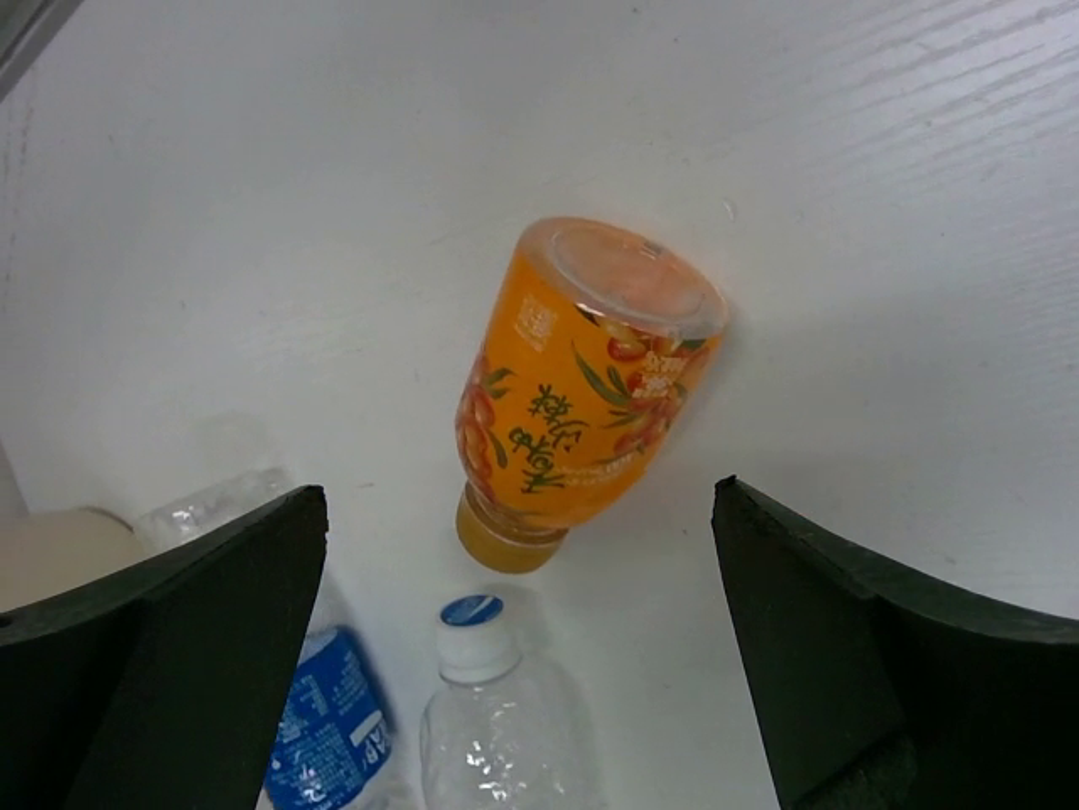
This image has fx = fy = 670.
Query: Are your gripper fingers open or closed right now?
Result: They are open, with a wide gap between them.
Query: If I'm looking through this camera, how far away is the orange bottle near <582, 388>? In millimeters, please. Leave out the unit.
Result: 172
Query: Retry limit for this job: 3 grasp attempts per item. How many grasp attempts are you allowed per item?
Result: 3 grasp attempts
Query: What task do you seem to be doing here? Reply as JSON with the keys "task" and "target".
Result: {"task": "reaching to grasp a bottle", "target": "orange-labelled bottle"}
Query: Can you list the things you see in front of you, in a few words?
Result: Three bottles, a beige object, black gripper fingers, white surface
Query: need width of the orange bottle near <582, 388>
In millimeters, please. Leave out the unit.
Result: 59
